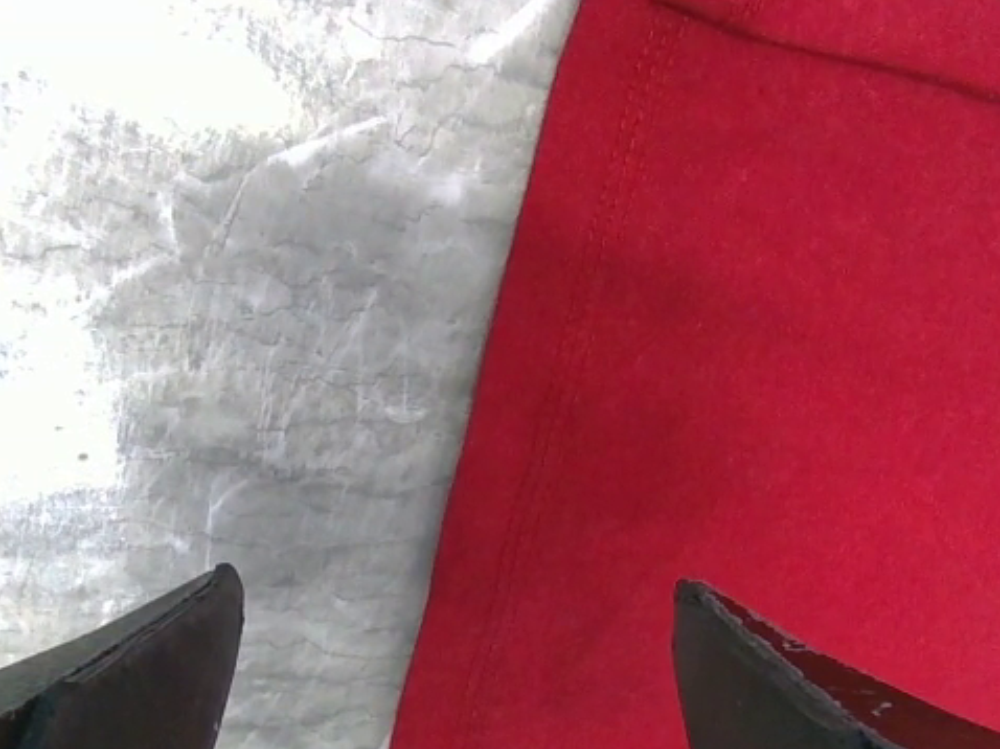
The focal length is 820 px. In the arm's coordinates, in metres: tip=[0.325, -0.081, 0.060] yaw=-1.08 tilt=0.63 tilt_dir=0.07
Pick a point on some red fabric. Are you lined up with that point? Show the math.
Red fabric: pixel (821, 354)
Spot straight below the gripper: (403, 509)
Error right in the picture ≈ 0.107 m
Error up in the picture ≈ 0.033 m
Picture right, in the arm's axes = (cos(yaw), sin(yaw)) = (cos(-1.08), sin(-1.08)) = (0.471, -0.882)
Picture up, in the arm's axes = (-sin(yaw), cos(yaw)) = (0.882, 0.471)
Move = error right × picture right + error up × picture up = 0.107 × (0.471, -0.882) + 0.033 × (0.882, 0.471) = (0.080, -0.079) m
Target = tip + move = (0.325, -0.081) + (0.080, -0.079) = (0.405, -0.160) m
Length of the move = √(0.080² + (-0.079)²) = 0.112 m
Lined up (within 0.02 m)? 0.112 ≥ 0.02, so no
